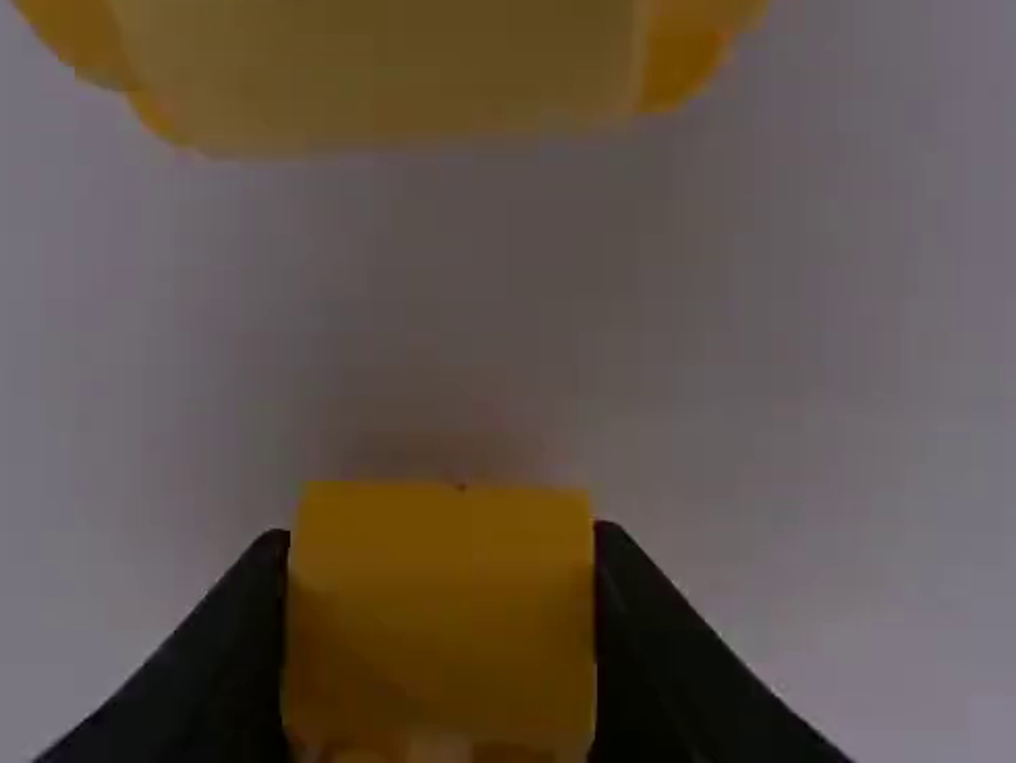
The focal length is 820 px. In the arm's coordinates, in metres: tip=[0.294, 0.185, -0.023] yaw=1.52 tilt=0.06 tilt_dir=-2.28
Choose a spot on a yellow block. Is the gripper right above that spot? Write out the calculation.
Yellow block: pixel (440, 627)
Spot straight below the gripper: (448, 573)
Error right in the image ≈ 0.000 m
Error up in the image ≈ 0.007 m, after correcting for the viewing angle (in raw pixels, the point is below the landing spot)
Image right, in the arm's axes = (cos(yaw), sin(yaw)) = (cos(1.52), sin(1.52)) = (0.051, 0.999)
Image up, in the arm's axes = (-sin(yaw), cos(yaw)) = (-0.999, 0.051)
Move = error right · image right + error up · image up = 0.000 · (0.051, 0.999) + 0.007 · (-0.999, 0.051) = (-0.007, 0.000) m
Goal = tip + move = (0.294, 0.185) + (-0.007, 0.000) = (0.287, 0.185) m
Distance to move = √((-0.007)² + 0.000²) = 0.007 m
Lined up (within 0.02 m)? 0.007 < 0.02, so yes
